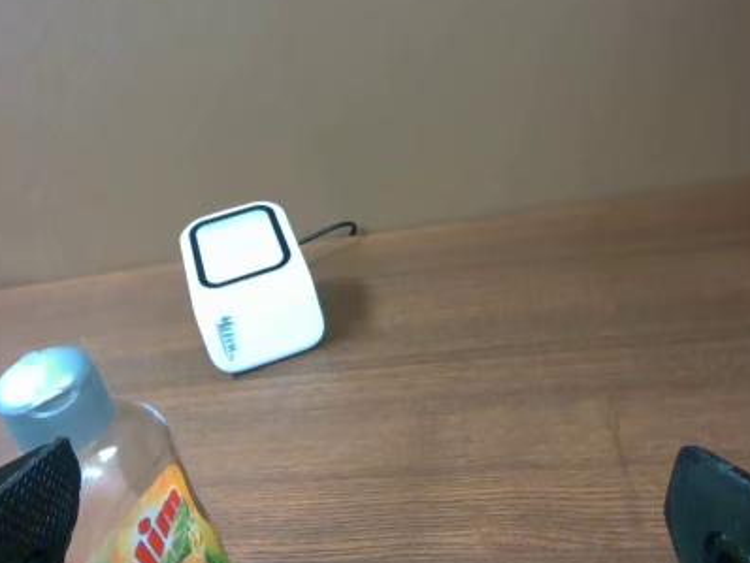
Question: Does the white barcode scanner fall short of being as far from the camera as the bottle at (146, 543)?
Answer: no

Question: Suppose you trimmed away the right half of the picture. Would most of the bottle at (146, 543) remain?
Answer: yes

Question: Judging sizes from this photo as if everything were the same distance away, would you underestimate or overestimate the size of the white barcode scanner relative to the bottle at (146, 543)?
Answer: underestimate

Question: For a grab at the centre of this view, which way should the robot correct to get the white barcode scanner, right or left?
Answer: left

